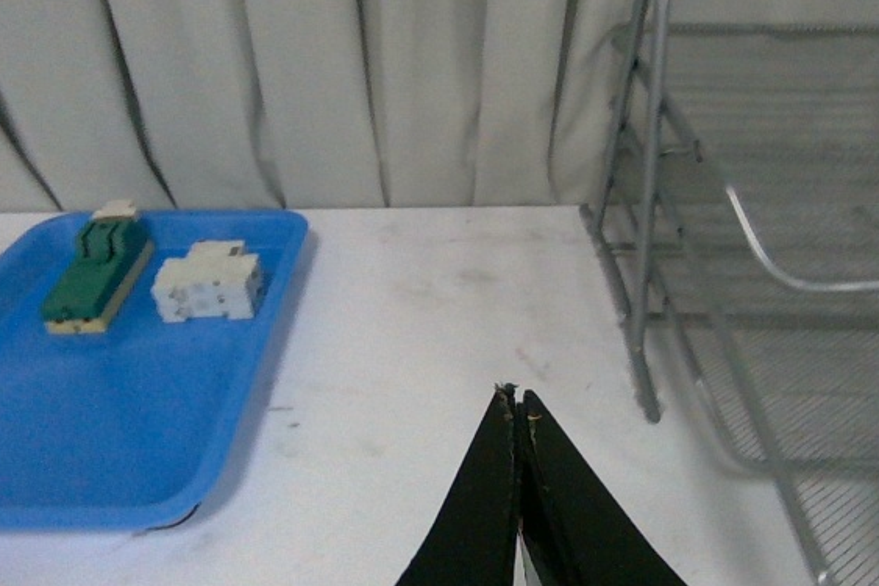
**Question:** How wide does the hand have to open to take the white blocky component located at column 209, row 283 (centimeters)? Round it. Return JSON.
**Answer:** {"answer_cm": 8}

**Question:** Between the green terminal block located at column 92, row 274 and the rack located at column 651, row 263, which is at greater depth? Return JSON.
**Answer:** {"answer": "green terminal block"}

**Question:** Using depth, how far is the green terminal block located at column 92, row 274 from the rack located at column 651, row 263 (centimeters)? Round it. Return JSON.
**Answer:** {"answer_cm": 45}

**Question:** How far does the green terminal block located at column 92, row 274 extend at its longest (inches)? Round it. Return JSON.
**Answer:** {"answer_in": 5}

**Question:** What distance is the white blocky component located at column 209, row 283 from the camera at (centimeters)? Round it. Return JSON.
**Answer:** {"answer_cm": 49}

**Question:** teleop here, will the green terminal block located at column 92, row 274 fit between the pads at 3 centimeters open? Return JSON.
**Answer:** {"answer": false}

